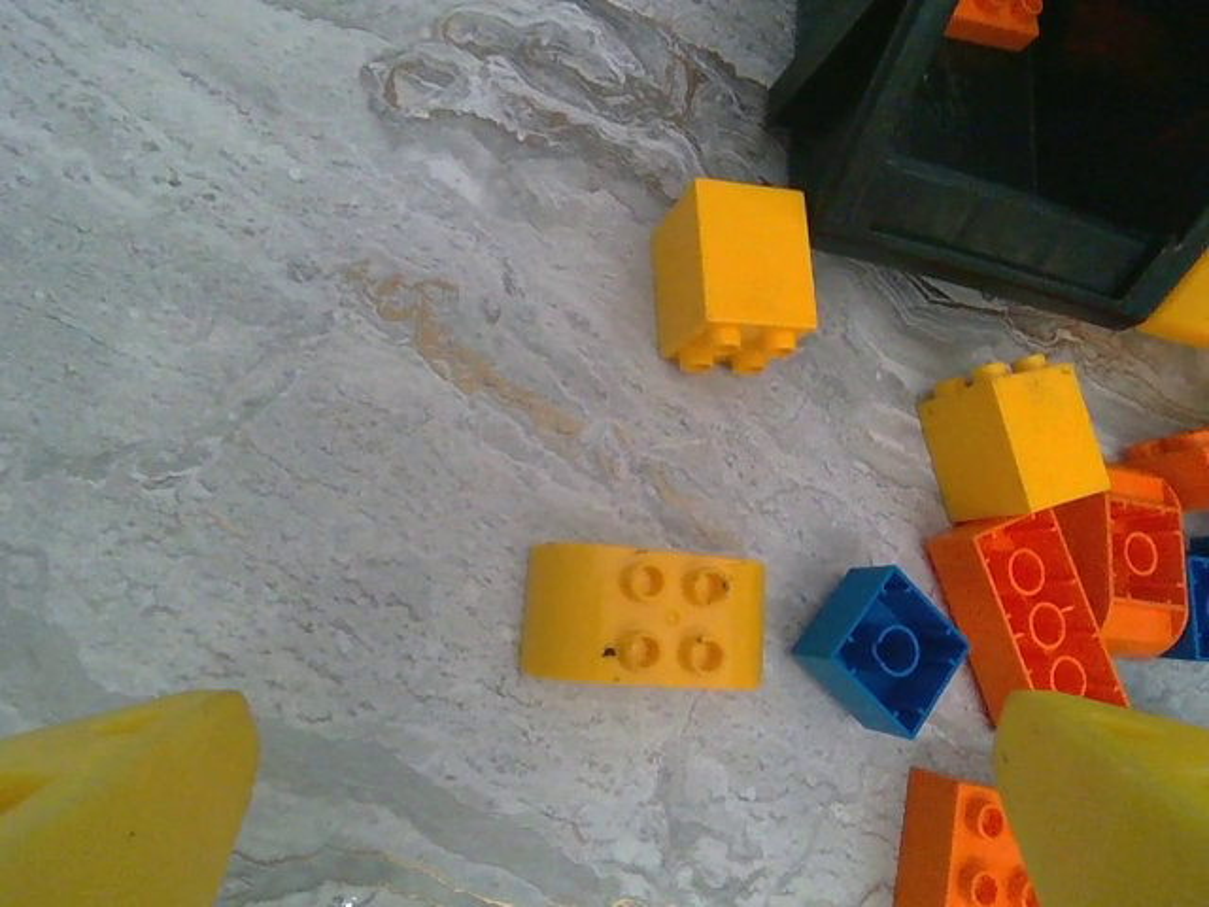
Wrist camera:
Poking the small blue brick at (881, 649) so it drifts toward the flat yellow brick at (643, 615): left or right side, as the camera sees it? Right
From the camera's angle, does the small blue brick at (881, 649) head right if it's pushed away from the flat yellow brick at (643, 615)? Yes
